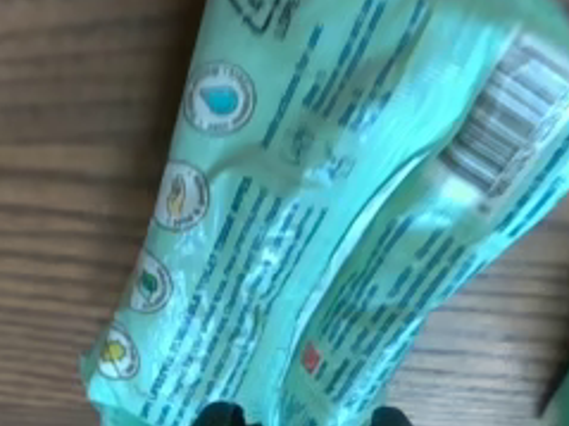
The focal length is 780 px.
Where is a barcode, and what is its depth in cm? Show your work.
Pixel: (524, 98)
Edge pixels: (467, 180), (552, 57)
Apparent size = √((552 − 467)² + (180 − 57)²) = 150 px
Real size ≈ 2.4 cm
Distance from the camera = focal length × real size / apparent size = 780 × 2.4 / 150 = 12.5 cm
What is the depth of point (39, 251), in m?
0.182
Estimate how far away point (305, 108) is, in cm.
13.0
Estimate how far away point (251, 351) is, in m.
0.146
